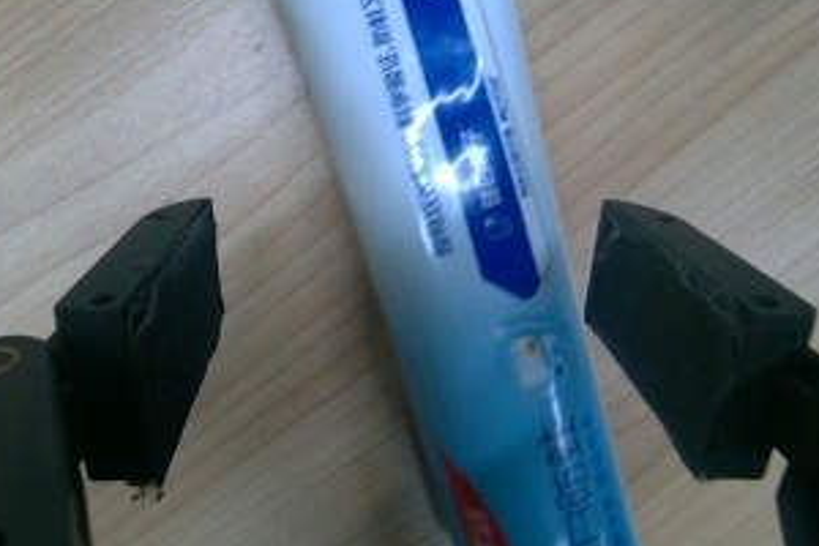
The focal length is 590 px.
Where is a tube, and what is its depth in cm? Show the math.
Position in the image: (465, 236)
Edges: (369, 266), (558, 223)
Size in pixels = √((558 − 369)² + (266 − 223)²) = 194 px
Actual size ≈ 3.7 cm
Distance = focal length × actual size ÷ size in pixels = 590 × 3.7 ÷ 194 = 11.3 cm
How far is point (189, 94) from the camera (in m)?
0.13
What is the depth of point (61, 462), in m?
0.06
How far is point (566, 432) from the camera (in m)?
0.11
